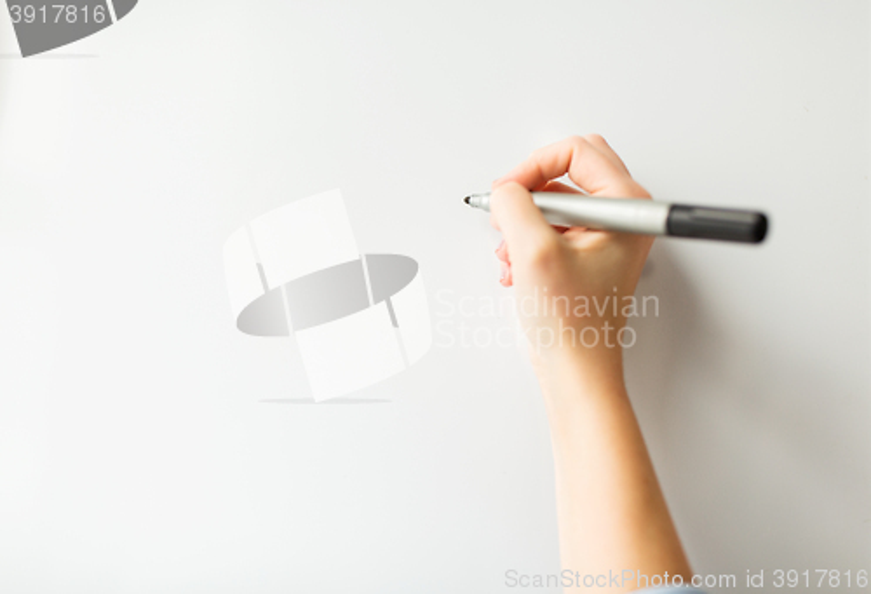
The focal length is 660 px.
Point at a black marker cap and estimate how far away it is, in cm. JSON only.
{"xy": [716, 223], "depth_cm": 27.1}
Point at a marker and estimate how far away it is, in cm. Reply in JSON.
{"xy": [641, 216], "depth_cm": 29.5}
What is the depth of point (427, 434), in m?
0.38
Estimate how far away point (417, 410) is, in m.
0.38
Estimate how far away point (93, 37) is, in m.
0.41
